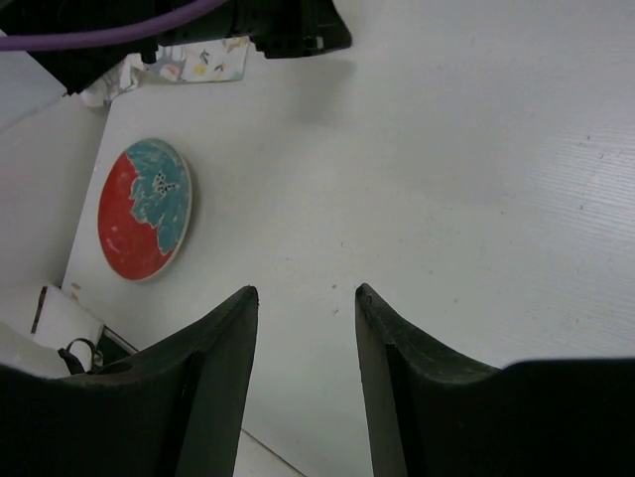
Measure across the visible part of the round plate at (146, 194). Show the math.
True size ~ 20.9 cm
Edge pixels: (132, 280), (156, 139)
Apparent size = sqrt((156 - 132)**2 + (280 - 139)**2) = 143 px
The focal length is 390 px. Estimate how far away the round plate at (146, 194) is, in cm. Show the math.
Depth = focal length * true size / apparent size = 390 * 20.9 / 143 = 57.0 cm
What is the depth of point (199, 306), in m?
0.527
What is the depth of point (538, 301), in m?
0.327
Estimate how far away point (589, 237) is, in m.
0.312
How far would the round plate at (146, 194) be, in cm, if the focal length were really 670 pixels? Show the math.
Depth = focal length * true size / apparent size = 670 * 20.9 / 143 = 97.9 cm
